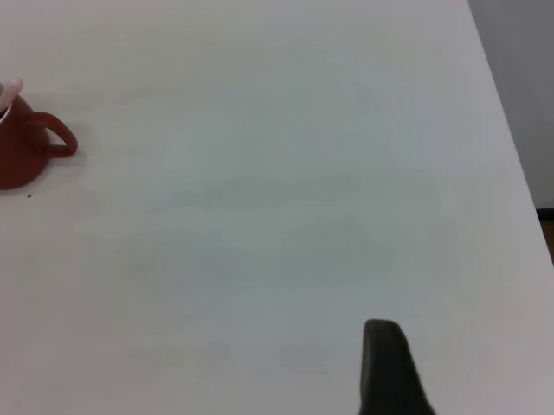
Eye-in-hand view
What is the distance between the camera and pixel (108,60)? (Unit: inches)
25.7 inches
What is the depth value of pixel (436,373)? (Unit: inches)
18.5 inches
Depth of pixel (85,212) from the viewer? (Unit: inches)
21.5 inches
Along the viewing direction, how far away is pixel (394,222)? (Unit: inches)
21.5 inches
what is distance of pixel (81,340) to the camera
(Unit: inches)
18.9 inches
